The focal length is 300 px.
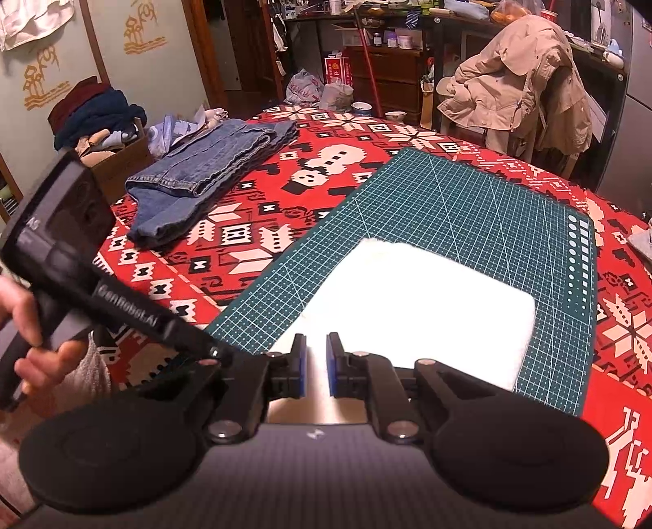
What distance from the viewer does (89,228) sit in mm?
169

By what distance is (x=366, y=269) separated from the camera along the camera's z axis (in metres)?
0.18

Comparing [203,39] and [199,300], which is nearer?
[199,300]

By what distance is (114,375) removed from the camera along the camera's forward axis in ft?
0.71

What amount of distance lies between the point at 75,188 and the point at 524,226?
1.357 feet

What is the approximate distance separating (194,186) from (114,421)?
344 mm

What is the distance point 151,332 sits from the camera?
0.14m

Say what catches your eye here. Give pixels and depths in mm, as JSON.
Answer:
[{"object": "green cutting mat", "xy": [469, 211], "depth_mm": 306}, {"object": "red patterned tablecloth", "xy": [264, 227], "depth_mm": 327}]

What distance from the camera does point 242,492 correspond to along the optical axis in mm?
38

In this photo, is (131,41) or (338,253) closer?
(338,253)

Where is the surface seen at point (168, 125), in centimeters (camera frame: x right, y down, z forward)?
(-74.8, -72.9, 129.8)

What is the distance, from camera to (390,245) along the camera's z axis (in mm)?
194

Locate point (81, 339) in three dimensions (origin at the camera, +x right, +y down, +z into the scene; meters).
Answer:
(-0.150, 0.046, 0.148)

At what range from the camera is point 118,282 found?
126mm

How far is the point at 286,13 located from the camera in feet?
5.25

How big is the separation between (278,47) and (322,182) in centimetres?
196.1

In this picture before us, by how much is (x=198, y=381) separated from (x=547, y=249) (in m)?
0.34

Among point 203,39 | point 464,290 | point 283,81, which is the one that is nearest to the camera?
point 464,290
